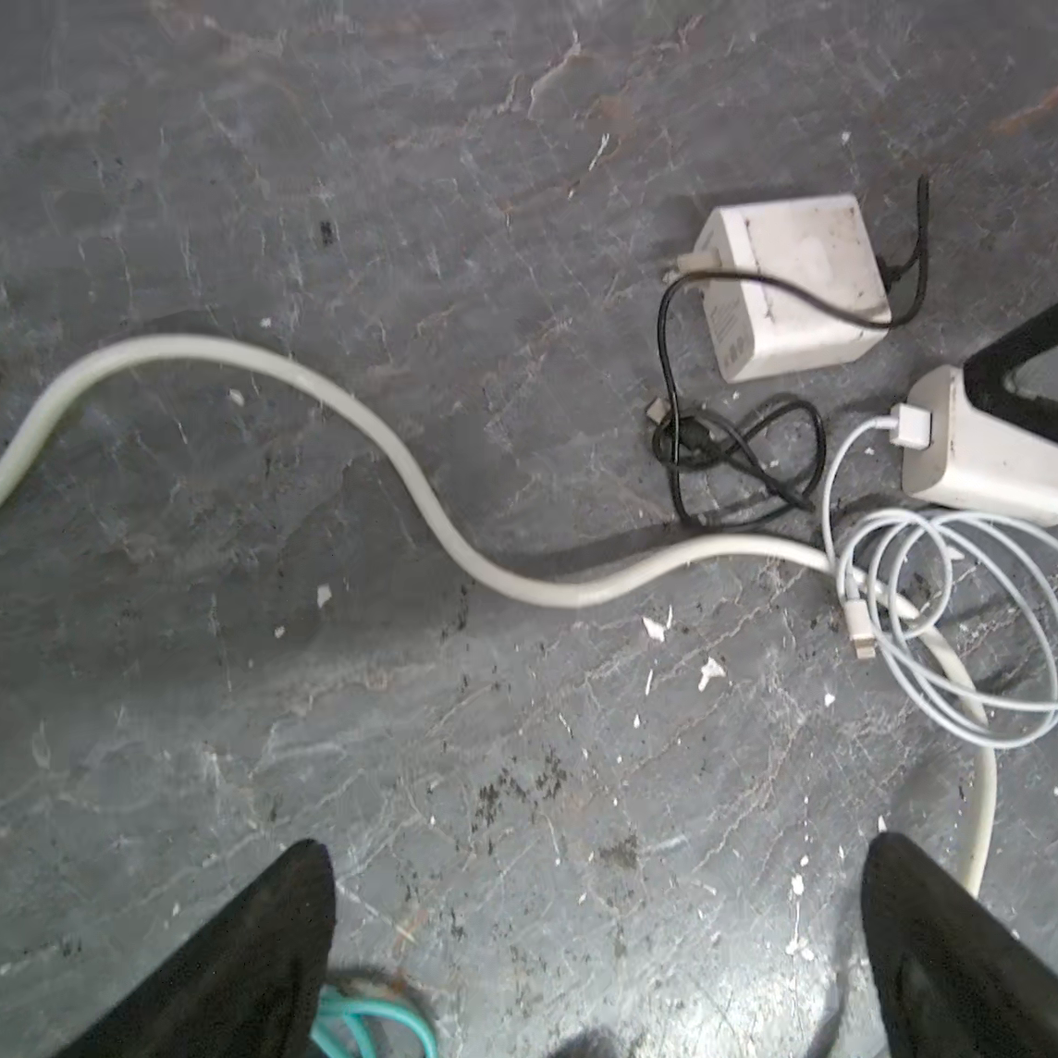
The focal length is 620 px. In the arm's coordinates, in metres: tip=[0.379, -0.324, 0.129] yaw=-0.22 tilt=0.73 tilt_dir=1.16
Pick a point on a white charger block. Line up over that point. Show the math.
White charger block: pixel (802, 240)
Spot straight below the gripper: (536, 782)
Gap right in the picture ≈ 0.089 m
Gap up in the picture ≈ 0.174 m
Picture right, in the arm's axes = (cos(yaw), sin(yaw)) = (cos(-0.22), sin(-0.22)) = (0.976, -0.218)
Picture up, in the arm's axes = (-sin(yaw), cos(yaw)) = (0.218, 0.976)
Move = gap right * picture right + gap up * picture up = 0.089 * (0.976, -0.218) + 0.174 * (0.218, 0.976) = (0.125, 0.150) m
Goal = tip + move = (0.379, -0.324) + (0.125, 0.150) = (0.504, -0.174) m
Length of the move = sqrt(0.125^2 + 0.150^2) = 0.195 m
Lined up to begin with (within 0.02 m)? 0.195 >= 0.02, so no
